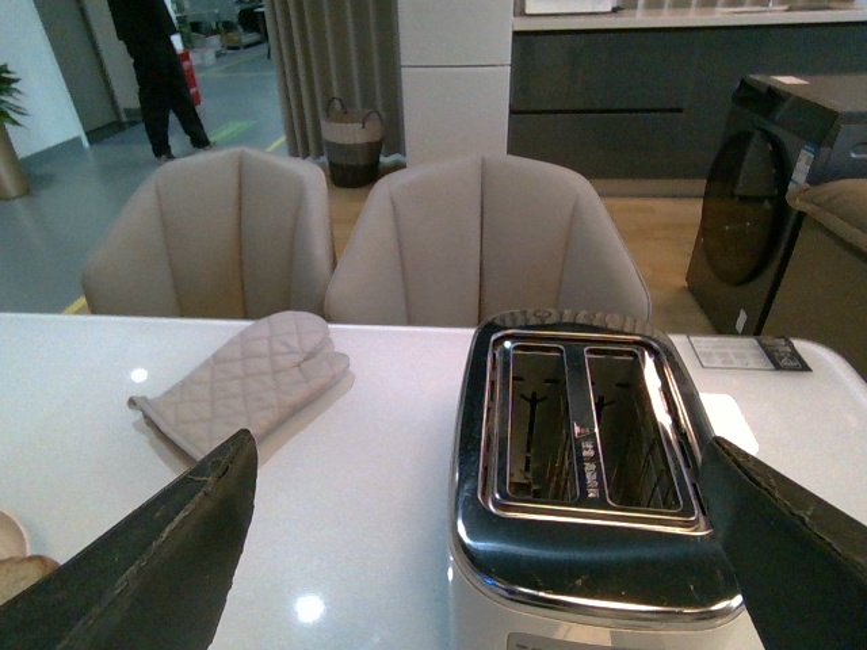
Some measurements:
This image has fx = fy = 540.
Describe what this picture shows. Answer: A shiny two-slot toaster and a quilted oven mitt sit on a white table, with two padded chairs behind it and a dark front-loading washing machine in the background.
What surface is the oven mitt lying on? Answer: A glossy white tabletop.
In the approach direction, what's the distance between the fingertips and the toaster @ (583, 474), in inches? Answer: 5.6 inches
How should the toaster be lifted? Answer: By its sides, kept upright.
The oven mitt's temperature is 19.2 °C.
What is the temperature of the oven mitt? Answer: The oven mitt is at 19.2 °C.
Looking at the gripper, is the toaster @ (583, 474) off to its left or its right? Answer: right
